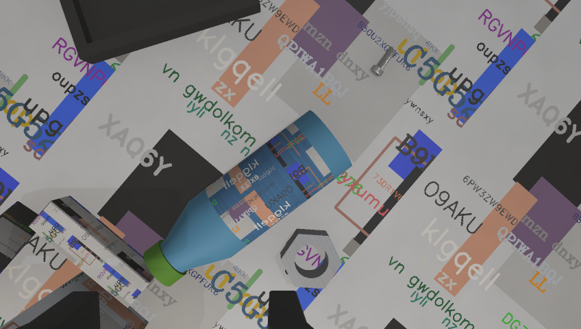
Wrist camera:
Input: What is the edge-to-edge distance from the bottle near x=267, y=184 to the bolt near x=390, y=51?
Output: About 5.7 cm
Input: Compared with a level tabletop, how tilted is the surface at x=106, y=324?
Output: About 90 deg
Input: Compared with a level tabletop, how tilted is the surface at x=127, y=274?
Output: About 0 deg
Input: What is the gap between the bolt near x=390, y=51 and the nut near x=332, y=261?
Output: About 12.3 cm
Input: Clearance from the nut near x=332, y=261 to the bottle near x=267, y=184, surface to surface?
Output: About 1.7 cm
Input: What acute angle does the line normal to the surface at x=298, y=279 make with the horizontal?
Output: About 90 deg
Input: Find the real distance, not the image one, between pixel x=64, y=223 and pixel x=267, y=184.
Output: About 14.2 cm
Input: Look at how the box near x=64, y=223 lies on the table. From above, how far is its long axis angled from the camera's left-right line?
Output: About 41 deg
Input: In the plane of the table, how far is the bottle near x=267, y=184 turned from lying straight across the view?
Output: About 37 deg
